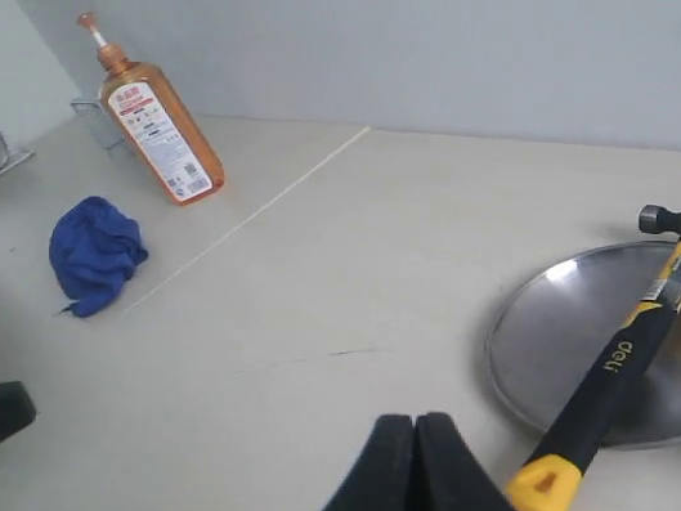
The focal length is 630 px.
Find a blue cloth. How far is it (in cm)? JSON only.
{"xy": [95, 247], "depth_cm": 86.2}
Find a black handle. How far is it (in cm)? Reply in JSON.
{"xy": [608, 386], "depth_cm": 39.4}
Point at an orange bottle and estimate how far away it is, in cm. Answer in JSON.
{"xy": [139, 97], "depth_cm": 91.7}
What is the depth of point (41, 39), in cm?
184.6
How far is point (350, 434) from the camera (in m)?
0.494
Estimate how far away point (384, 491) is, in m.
0.088
